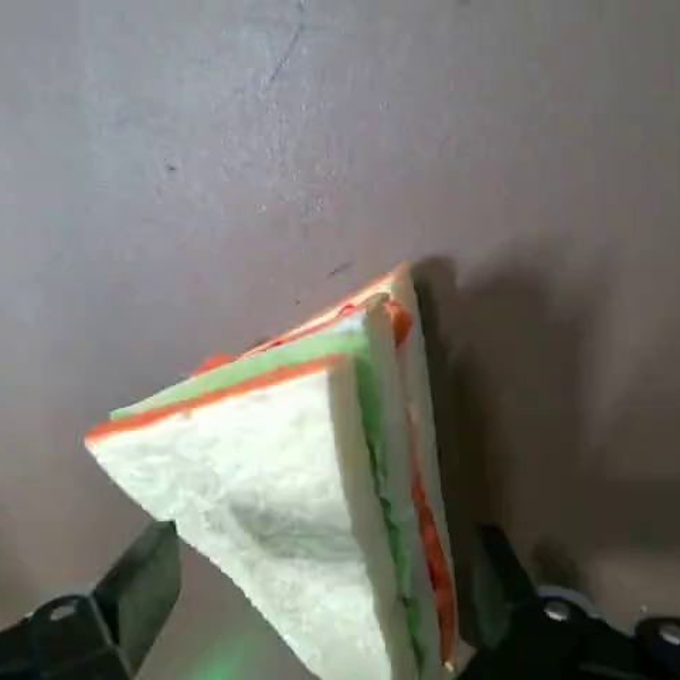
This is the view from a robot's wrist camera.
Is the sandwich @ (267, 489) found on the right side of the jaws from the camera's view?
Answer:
No.
